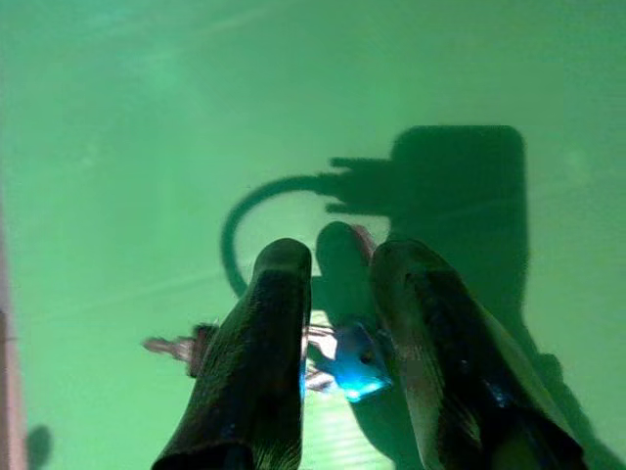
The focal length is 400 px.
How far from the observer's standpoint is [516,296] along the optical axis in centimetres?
12.7

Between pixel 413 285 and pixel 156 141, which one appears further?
pixel 156 141

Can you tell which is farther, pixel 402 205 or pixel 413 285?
pixel 402 205

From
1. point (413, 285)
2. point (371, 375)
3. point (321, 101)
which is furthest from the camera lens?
point (321, 101)

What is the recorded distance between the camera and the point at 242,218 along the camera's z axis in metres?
0.15

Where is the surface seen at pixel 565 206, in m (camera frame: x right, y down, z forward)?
(0.085, -0.009, 0.129)

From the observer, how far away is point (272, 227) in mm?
147

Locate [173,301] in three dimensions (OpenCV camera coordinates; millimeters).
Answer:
(-53, 27, 153)

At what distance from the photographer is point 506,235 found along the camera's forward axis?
13.1 cm

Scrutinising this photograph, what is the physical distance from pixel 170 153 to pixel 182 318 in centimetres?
6.7

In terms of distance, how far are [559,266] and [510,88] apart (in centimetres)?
6.4

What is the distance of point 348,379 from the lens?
12.3cm

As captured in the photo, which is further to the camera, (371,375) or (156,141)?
(156,141)

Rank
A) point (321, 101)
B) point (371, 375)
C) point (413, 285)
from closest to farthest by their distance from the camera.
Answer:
point (413, 285) → point (371, 375) → point (321, 101)

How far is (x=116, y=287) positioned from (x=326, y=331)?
0.09 metres

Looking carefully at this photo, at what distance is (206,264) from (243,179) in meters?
0.04

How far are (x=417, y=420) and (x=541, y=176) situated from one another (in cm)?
10.0

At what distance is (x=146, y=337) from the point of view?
154 mm

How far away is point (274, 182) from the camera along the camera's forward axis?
0.492 feet

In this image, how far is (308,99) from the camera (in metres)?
0.15

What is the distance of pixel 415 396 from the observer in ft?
0.23

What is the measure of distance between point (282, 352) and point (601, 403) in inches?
4.39

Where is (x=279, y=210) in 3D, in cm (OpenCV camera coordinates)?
(-1.2, -0.8, 14.8)
